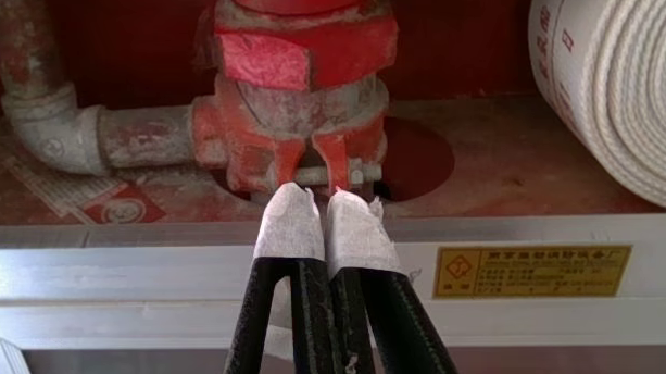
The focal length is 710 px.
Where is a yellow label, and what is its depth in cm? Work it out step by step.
Position in the image: (481, 273)
Opposite edges: (437, 273), (625, 271)
Size in the image = √((625 - 437)² + (273 - 271)²) = 188 px
Real size ≈ 9.1 cm
Depth = focal length · real size / size in the image = 710 · 9.1 / 188 = 34.4 cm
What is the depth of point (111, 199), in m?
0.42
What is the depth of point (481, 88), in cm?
46.5
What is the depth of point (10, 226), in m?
0.38
